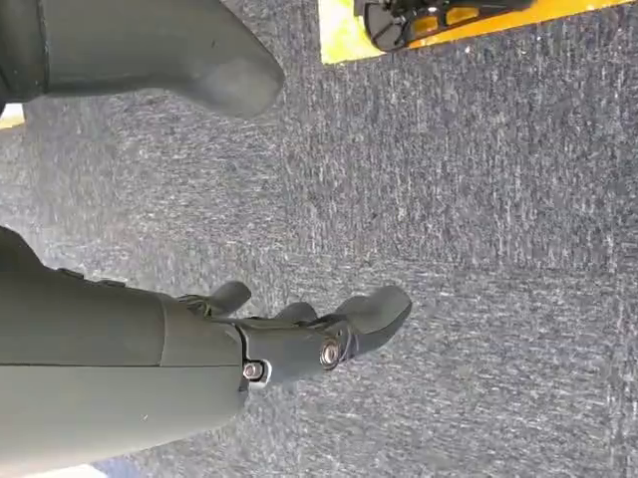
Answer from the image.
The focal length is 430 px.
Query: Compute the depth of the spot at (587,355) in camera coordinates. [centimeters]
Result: Roughly 55 cm
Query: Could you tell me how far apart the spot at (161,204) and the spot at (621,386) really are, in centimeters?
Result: Roughly 84 cm
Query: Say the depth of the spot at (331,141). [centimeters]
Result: Roughly 68 cm
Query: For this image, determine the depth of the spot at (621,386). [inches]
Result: Roughly 21 in
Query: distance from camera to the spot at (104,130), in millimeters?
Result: Roughly 980 mm
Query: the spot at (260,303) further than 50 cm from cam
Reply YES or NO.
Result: YES
